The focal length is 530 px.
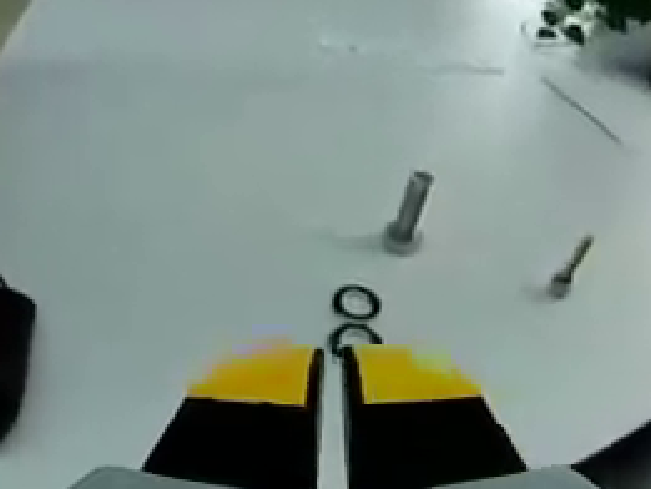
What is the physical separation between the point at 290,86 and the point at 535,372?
43.4 centimetres

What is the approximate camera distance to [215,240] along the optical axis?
1.327ft

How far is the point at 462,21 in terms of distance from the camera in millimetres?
972

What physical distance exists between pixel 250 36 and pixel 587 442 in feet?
2.17

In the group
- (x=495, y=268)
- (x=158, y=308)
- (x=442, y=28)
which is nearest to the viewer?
(x=158, y=308)

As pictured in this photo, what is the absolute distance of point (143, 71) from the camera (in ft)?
1.89

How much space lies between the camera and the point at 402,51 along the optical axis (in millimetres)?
776

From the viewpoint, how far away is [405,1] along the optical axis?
1.01 meters

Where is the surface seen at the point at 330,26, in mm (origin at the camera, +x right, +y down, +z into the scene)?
(9, -352, 804)

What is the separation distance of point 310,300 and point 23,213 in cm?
23.7

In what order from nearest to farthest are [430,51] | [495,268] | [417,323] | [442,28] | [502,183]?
[417,323], [495,268], [502,183], [430,51], [442,28]

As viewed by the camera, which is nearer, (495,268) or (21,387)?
(21,387)

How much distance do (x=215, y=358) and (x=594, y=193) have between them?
459 mm

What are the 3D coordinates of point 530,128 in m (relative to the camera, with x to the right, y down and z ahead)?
(0.274, -0.145, 0.655)

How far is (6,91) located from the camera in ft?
1.60

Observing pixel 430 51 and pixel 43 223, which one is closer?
pixel 43 223

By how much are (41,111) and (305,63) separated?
1.158 feet

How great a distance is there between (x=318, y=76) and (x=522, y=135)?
10.85 inches

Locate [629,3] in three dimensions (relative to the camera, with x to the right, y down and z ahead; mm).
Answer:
(633, -453, 865)

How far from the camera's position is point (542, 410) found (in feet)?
1.10

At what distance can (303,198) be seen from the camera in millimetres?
464

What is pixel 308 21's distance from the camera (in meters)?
0.80

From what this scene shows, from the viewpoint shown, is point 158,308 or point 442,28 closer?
point 158,308
